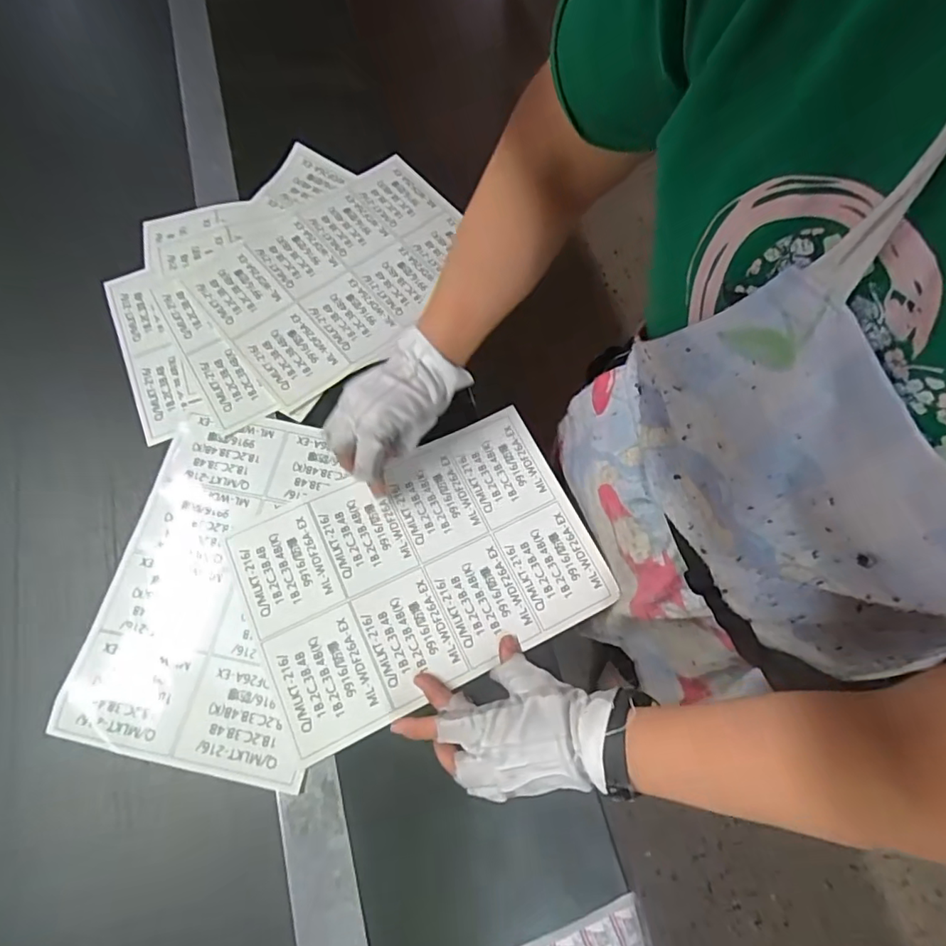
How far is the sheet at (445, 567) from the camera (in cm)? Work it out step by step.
Opposite edges: (261, 655), (571, 501)
Actual size ≈ 30.5 cm
Size in the image = √((571 - 261)² + (655 - 501)²) = 346 px
Focal length ≈ 550 px
Distance from the camera = focal length · actual size / size in the image = 550 · 30.5 / 346 = 48.5 cm
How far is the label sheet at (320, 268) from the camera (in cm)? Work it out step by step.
Opposite edges: (235, 350), (455, 209)
Actual size ≈ 28.2 cm
Size in the image = √((455 - 235)² + (350 - 209)²) = 261 px
Distance from the camera = focal length · actual size / size in the image = 550 · 28.2 / 261 = 59.4 cm
